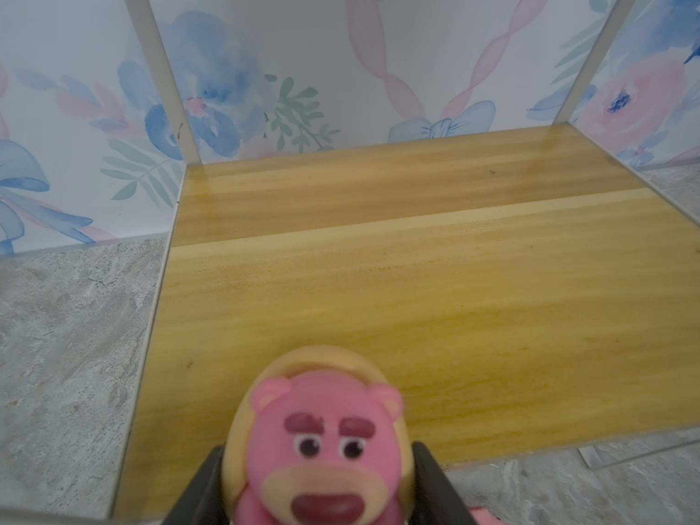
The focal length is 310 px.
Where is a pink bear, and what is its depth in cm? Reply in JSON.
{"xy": [318, 503], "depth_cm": 6.3}
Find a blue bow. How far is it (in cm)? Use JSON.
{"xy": [7, 170], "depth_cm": 35.8}
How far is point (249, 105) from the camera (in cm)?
35.1
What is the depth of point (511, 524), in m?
0.224
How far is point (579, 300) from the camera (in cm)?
14.4
